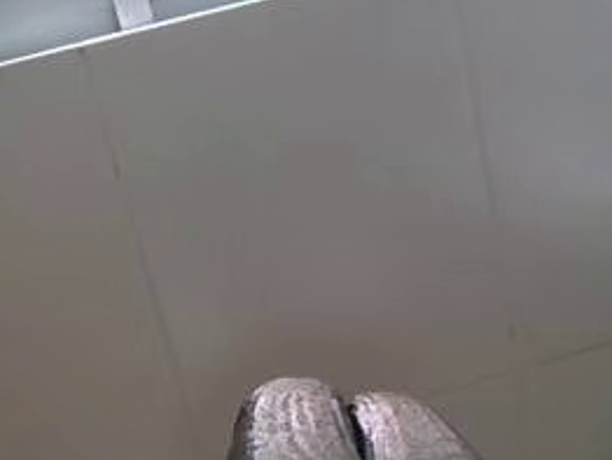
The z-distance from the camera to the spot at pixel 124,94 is forty-six centimetres.
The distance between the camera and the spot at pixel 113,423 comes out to forty-nine centimetres.
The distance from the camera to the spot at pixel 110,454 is forty-nine centimetres.
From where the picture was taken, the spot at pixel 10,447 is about forty-eight centimetres away.
